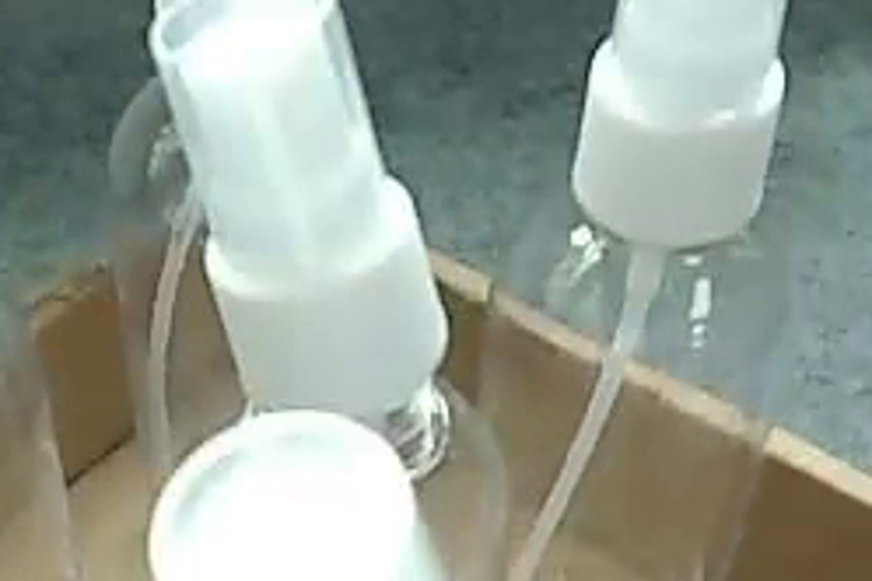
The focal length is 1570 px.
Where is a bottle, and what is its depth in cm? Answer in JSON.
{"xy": [632, 488], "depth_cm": 22.9}
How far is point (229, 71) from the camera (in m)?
0.15
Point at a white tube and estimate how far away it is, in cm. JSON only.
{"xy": [646, 260], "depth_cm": 20.3}
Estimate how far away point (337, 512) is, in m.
0.10
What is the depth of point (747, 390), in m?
0.21
